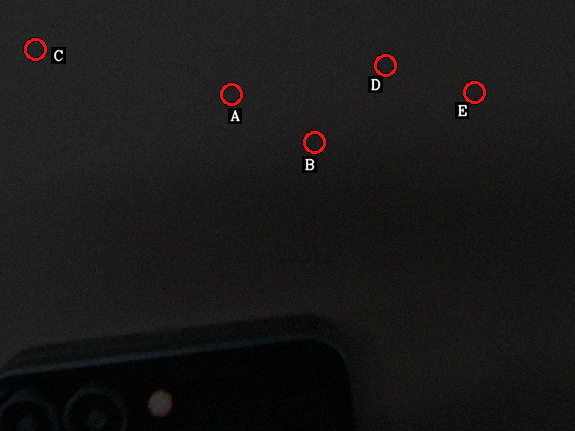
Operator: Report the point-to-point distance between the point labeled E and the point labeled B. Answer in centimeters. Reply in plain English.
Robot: It comes to 3.2 centimetres.
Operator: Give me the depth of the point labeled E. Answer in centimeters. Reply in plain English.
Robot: The camera is 15.3 centimetres from the point labeled E.
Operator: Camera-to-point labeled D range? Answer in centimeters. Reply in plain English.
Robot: Maybe 15.2 centimetres.
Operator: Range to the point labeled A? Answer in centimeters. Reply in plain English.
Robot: It's about 15.2 centimetres away.
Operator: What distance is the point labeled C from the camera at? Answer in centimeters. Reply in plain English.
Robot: Around 15.0 centimetres.
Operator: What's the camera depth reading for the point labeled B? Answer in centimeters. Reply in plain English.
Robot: Roughly 15.4 centimetres.
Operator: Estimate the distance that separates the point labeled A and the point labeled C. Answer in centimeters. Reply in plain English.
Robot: About 4.0 centimetres.
